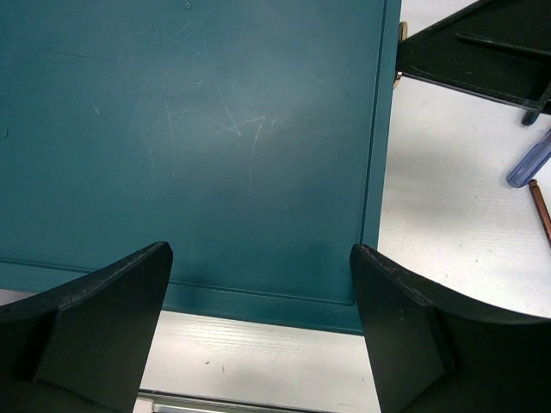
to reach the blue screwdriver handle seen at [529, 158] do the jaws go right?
yes
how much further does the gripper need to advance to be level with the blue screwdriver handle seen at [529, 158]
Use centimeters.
21.0 cm or so.
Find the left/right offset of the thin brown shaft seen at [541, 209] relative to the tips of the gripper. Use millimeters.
It comes to 317 mm to the right.
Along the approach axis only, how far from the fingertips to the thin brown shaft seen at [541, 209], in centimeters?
16.7 cm.
